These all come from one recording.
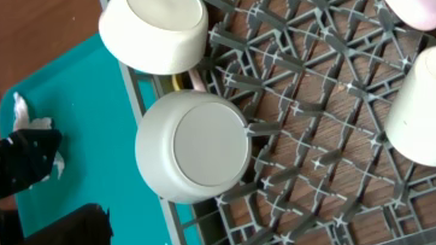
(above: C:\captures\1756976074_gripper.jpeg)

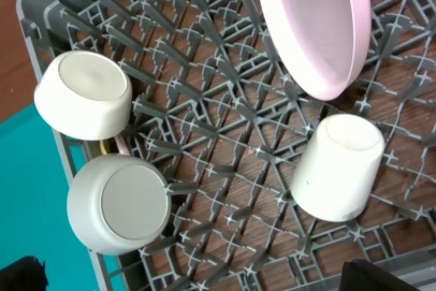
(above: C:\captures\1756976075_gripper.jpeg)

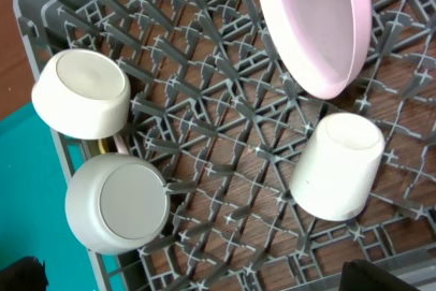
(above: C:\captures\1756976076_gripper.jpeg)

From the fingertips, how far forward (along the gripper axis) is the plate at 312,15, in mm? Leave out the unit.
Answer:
286
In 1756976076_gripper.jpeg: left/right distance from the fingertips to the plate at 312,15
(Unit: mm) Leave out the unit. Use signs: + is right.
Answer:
+114
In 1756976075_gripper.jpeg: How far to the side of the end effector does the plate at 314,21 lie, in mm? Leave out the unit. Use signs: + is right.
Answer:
+116
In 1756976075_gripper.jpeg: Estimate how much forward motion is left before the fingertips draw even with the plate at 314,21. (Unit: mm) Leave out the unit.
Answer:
286
